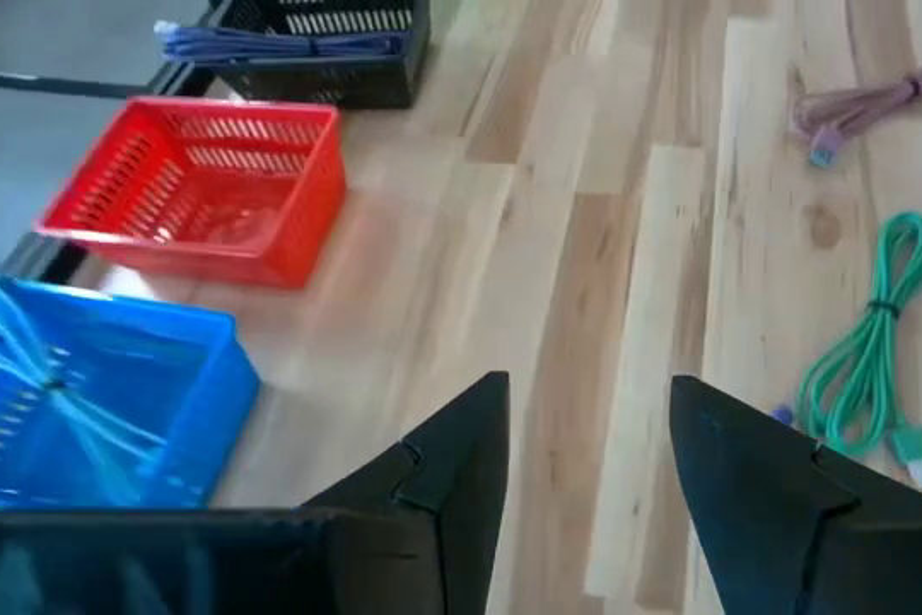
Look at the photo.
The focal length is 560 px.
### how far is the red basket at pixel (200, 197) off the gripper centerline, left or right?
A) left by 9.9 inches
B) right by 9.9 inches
A) left by 9.9 inches

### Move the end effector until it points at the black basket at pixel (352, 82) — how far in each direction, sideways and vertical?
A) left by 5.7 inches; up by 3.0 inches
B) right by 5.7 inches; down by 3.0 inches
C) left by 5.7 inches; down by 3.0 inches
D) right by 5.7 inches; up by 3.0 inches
A) left by 5.7 inches; up by 3.0 inches

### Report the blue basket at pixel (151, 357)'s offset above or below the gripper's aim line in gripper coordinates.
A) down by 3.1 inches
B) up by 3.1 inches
A) down by 3.1 inches

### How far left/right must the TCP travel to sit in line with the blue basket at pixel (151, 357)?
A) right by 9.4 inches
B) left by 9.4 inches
B) left by 9.4 inches

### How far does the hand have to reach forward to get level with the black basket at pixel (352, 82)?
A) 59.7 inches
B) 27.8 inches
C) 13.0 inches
C) 13.0 inches

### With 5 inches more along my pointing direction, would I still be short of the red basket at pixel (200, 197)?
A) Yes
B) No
A) Yes

